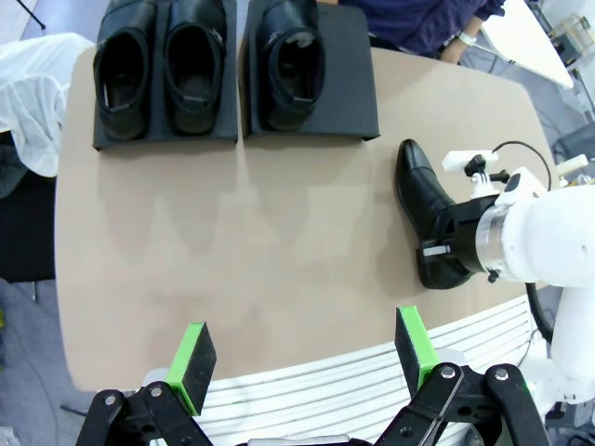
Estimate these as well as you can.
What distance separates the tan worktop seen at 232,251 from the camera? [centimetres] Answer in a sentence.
The tan worktop seen at 232,251 has a depth from the camera of 49.1 centimetres.
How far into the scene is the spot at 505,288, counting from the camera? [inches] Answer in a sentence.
In camera coordinates, the spot at 505,288 has a depth of 24.5 inches.
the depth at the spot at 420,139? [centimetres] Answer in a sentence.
Along the camera's viewing axis, the spot at 420,139 is 63.6 centimetres out.
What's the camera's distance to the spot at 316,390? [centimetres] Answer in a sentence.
From the viewpoint of this photo, the spot at 316,390 is 60.8 centimetres away.
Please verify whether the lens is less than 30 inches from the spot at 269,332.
Yes
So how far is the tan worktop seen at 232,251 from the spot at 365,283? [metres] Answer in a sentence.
Taking depth into account, the tan worktop seen at 232,251 and the spot at 365,283 are 0.219 metres apart.
